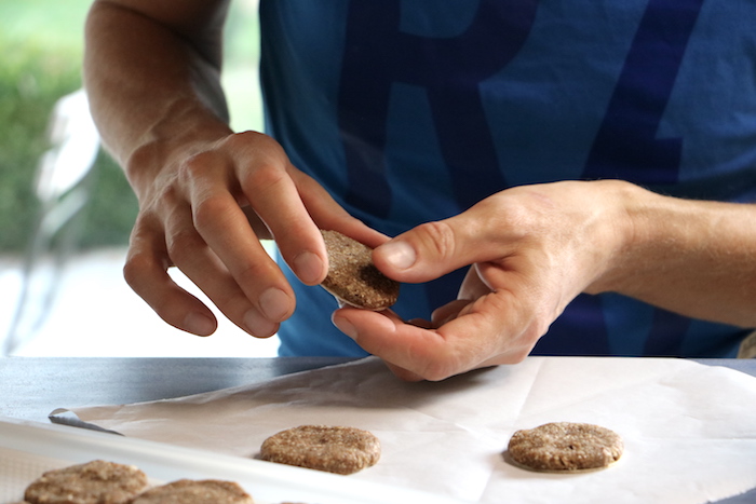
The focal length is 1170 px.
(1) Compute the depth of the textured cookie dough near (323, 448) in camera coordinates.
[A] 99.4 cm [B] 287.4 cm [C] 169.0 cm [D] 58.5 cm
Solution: [D] 58.5 cm
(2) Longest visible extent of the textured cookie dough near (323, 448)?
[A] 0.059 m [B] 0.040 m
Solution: [A] 0.059 m
